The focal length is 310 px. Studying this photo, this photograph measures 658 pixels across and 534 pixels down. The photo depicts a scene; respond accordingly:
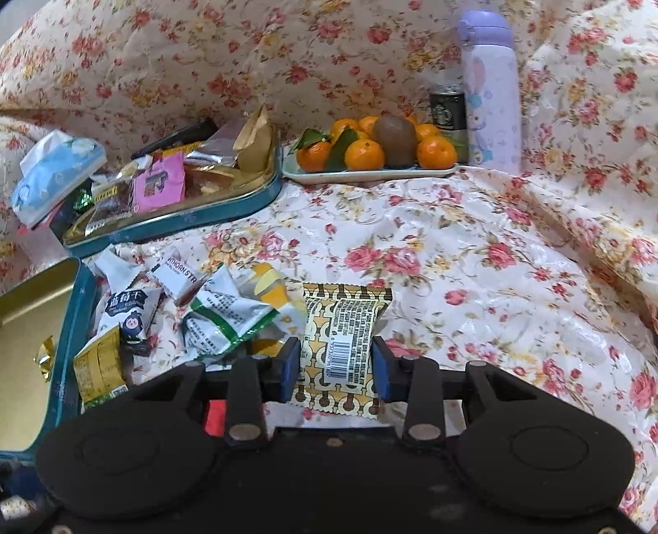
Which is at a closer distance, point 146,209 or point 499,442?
point 499,442

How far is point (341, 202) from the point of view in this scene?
274mm

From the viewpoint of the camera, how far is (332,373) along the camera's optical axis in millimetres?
129

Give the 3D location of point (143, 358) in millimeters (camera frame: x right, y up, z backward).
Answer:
(-136, -62, -179)

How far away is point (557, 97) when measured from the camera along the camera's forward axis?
22.0 cm

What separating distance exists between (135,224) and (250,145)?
0.145 metres

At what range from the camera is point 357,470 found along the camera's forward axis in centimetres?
4.7

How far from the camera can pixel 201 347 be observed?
0.515ft

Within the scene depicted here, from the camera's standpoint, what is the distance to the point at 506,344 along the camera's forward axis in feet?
0.519

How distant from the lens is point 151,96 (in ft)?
1.038

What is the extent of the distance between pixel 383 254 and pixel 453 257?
52 millimetres

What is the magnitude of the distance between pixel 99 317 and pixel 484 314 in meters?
0.307

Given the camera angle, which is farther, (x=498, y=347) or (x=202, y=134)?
(x=202, y=134)

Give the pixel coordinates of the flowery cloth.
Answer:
(473, 267)

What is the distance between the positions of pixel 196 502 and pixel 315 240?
215 mm

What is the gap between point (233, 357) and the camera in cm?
16.8

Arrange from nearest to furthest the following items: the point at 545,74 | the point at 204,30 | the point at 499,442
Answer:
the point at 499,442, the point at 545,74, the point at 204,30

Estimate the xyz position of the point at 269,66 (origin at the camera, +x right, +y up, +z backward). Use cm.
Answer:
(-8.3, 25.3, -31.3)
